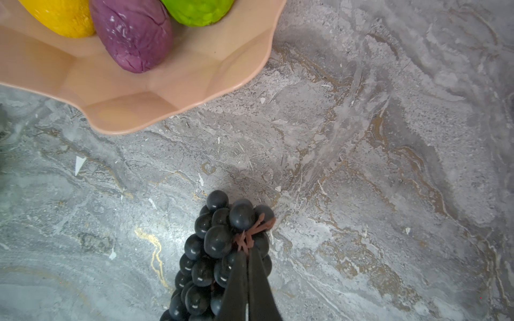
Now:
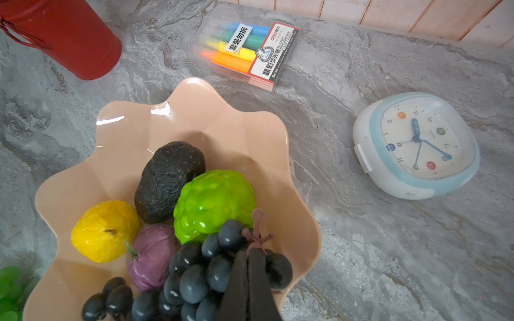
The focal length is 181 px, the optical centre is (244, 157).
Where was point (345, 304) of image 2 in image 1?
[331, 67]
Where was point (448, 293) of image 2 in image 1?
[421, 42]
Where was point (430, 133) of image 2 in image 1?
out of view
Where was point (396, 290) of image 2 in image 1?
[378, 47]
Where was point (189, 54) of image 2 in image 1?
out of view
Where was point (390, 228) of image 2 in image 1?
out of view
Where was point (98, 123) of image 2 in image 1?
out of view
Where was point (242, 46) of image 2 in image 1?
out of view
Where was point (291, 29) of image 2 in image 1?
out of view
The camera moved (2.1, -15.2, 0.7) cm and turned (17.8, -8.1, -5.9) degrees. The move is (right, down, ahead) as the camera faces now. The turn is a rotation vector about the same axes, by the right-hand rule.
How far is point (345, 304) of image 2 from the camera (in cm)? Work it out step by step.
Same point in image 1: (331, 67)
Lens distortion: small, but non-square pixels can throw off triangulation
Depth by eye ~ 17.6 cm
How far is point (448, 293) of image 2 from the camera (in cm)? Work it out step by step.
Same point in image 1: (421, 42)
Lens distortion: small, but non-square pixels can throw off triangulation
Depth by eye ~ 16.9 cm
